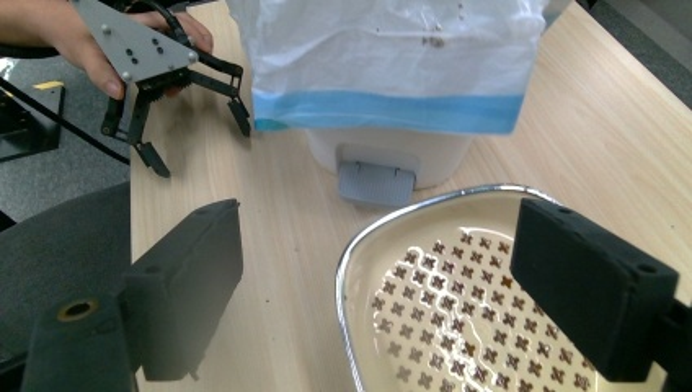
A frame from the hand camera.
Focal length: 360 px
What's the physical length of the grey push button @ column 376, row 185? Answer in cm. 6.5 cm or so.
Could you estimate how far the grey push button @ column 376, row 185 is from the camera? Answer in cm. 32.1 cm or so.
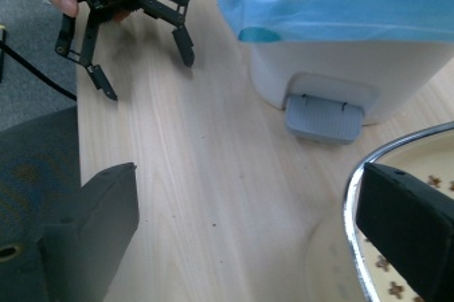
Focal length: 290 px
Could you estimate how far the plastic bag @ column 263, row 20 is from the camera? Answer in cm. 14.4 cm or so.
